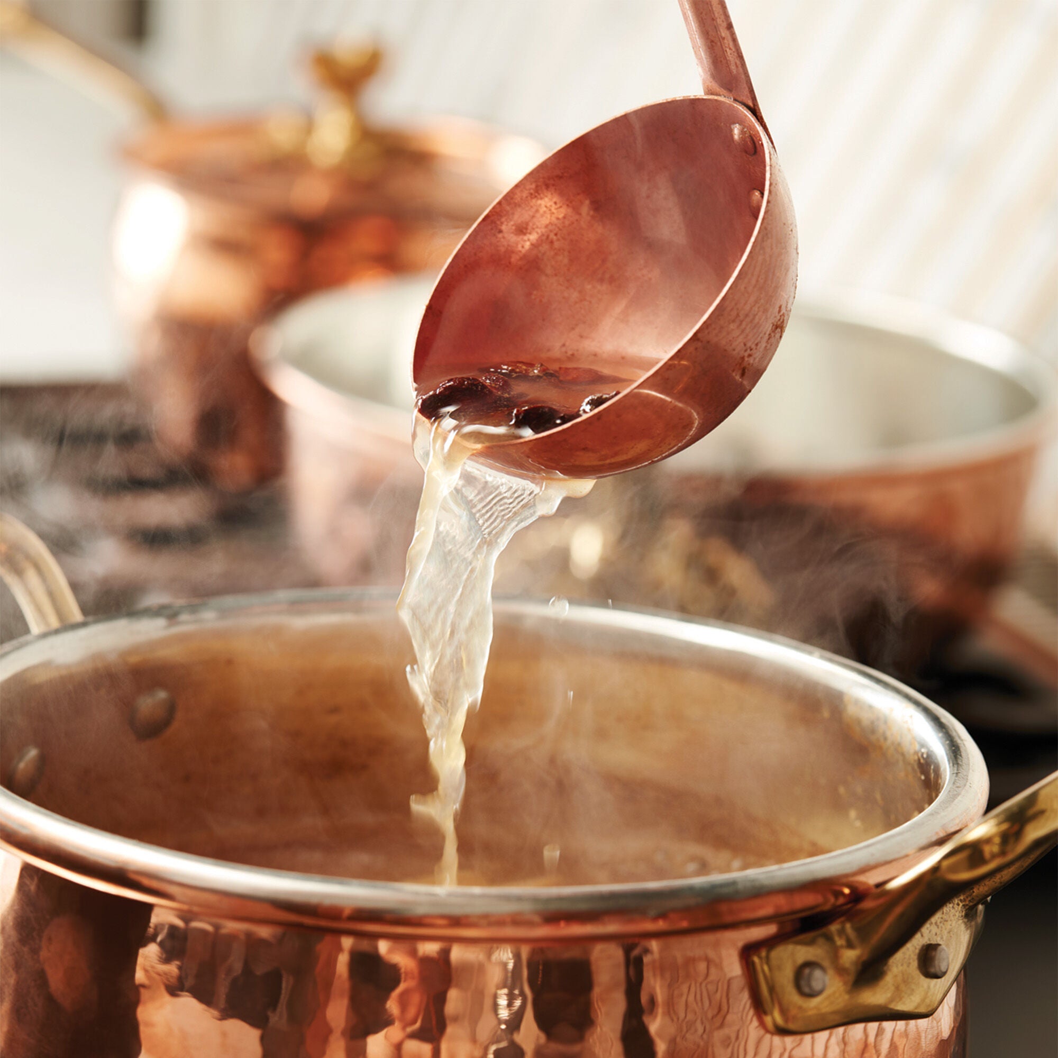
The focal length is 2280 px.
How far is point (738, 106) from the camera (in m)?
0.563
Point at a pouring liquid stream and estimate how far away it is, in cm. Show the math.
Location: (460, 590)
Edges: (439, 882), (464, 387)
Apparent size = √((464 - 439)² + (882 - 387)²) = 496 px
Physical size ≈ 12.6 cm
Distance from the camera = focal length × physical size / apparent size = 2280 × 12.6 / 496 = 57.9 cm
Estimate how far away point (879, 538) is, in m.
0.731
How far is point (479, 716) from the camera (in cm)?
59.1
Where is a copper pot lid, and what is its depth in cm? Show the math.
Location: (335, 154)
Edges: (126, 148), (535, 161)
Apparent size = √((535 - 126)² + (161 - 148)²) = 409 px
Physical size ≈ 17.4 cm
Distance from the camera = focal length × physical size / apparent size = 2280 × 17.4 / 409 = 97.0 cm
